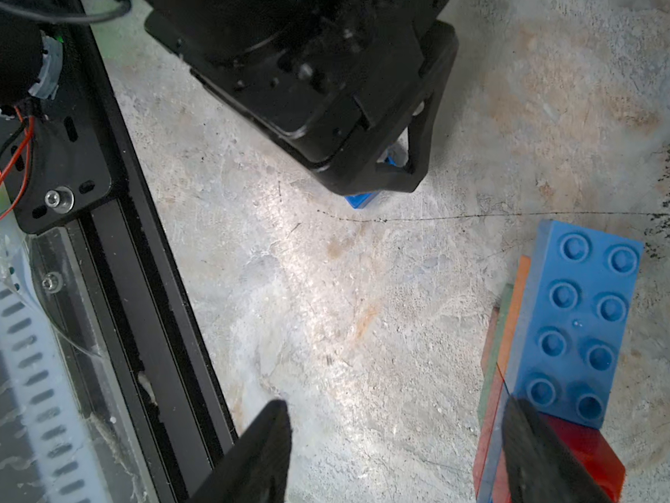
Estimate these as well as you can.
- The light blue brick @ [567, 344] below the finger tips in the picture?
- No.
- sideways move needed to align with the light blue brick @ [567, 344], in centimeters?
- Right by 6.2 cm.
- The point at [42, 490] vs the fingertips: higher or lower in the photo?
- Lower.
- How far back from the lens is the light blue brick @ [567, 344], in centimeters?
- Around 13.4 cm.
